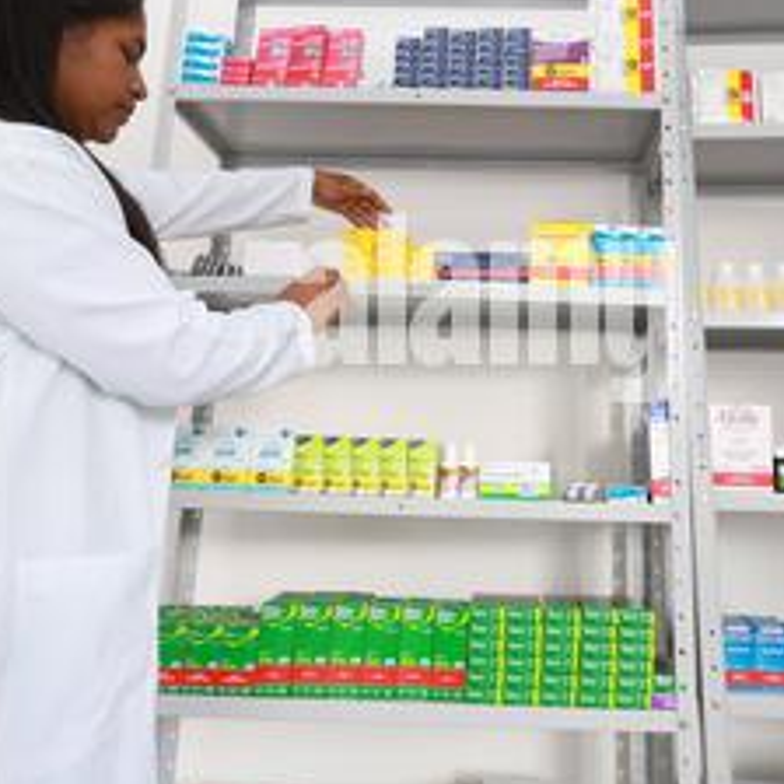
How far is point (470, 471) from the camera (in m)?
1.423
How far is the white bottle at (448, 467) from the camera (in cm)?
142.6
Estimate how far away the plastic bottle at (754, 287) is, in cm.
149.6
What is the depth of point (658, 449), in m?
1.408
